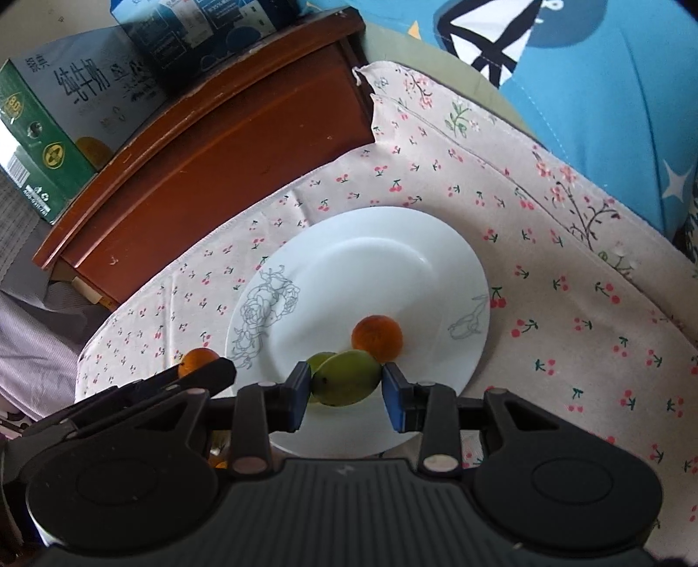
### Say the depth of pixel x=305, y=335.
0.244 metres

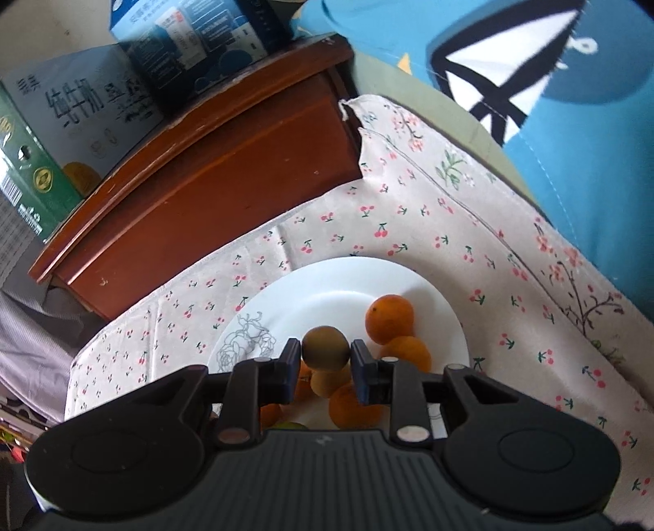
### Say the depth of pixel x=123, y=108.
0.341 metres

